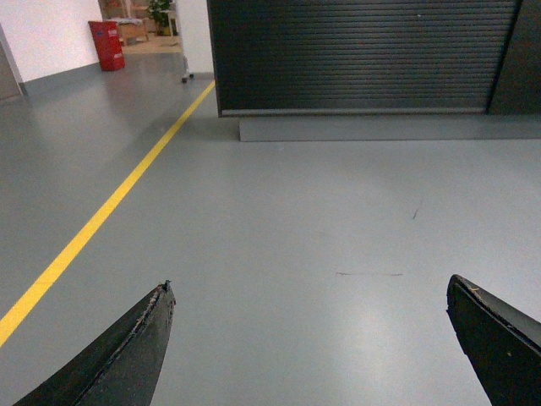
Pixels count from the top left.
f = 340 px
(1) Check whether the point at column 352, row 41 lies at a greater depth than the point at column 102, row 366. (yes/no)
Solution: Yes
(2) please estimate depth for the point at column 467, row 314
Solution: 8.9 cm
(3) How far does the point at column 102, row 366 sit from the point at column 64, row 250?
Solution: 116.5 cm
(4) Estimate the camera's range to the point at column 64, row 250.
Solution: 104.6 cm
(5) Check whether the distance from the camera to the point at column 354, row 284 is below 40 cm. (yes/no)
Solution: No
